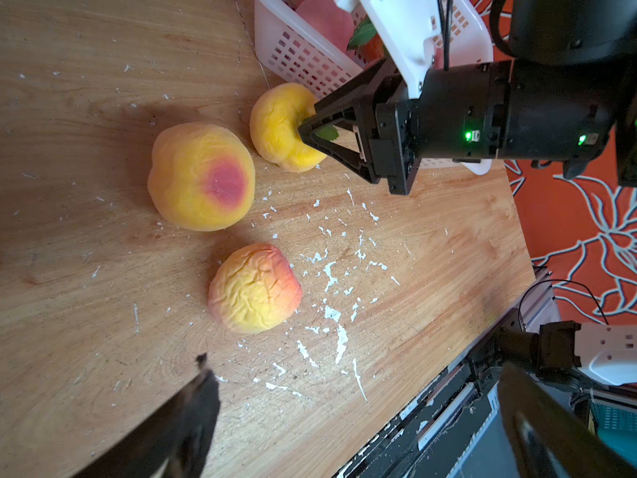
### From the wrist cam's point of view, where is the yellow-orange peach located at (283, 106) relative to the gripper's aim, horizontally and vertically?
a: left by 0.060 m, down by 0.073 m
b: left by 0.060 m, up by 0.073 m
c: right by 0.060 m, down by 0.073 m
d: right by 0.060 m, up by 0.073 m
b: left by 0.060 m, up by 0.073 m

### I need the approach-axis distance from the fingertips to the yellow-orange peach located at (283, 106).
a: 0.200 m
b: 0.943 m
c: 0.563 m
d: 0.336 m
a: 0.200 m

